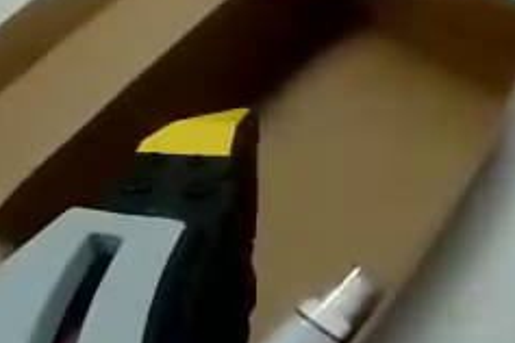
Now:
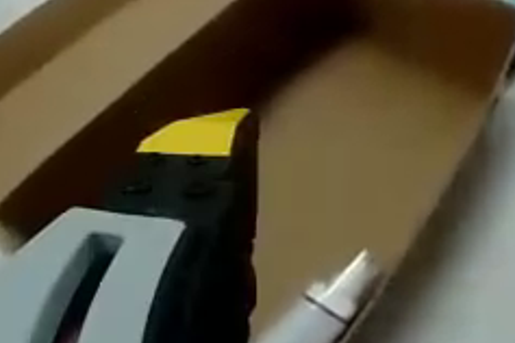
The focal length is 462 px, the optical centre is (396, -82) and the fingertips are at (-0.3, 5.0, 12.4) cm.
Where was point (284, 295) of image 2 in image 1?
[276, 312]
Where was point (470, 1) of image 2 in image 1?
out of view
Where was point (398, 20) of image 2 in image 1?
[407, 14]
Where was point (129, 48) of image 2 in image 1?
[127, 41]
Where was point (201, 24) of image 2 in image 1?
[202, 16]
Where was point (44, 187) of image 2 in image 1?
[40, 192]
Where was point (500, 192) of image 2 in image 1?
[513, 198]
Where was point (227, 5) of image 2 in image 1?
out of view
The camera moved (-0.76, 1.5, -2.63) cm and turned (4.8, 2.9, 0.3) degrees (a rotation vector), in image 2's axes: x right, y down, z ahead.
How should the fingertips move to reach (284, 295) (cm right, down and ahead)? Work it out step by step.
Match in image 1: (276, 312)
Lens distortion: too large to triangulate
Estimated depth ≈ 18.2 cm
Right of the camera ≈ -6.1 cm
Down from the camera ≈ 20.5 cm
From the fingertips = (right, down, depth) − fingertips = (-6.1, 20.5, 18.2) − (-0.3, 5.0, 12.4) = (-5.8, 15.5, 5.8) cm
Is that point where the fingertips would close? no
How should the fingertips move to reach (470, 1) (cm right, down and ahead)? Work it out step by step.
Match in image 1: out of view, so can't triangulate
Estimated depth ≈ 28.6 cm
Right of the camera = (x − centre x) × depth / focal length = (470 − 396) × 28.6 / 462 = 4.6 cm
Down from the camera = (y − centre y) × depth / focal length = (1 − (-82)) × 28.6 / 462 = 5.1 cm
From the fingertips = (right, down, depth) − fingertips = (4.6, 5.1, 28.6) − (-0.3, 5.0, 12.4) = (4.9, 0.1, 16.2) cm
Is that point where the fingertips would close? no
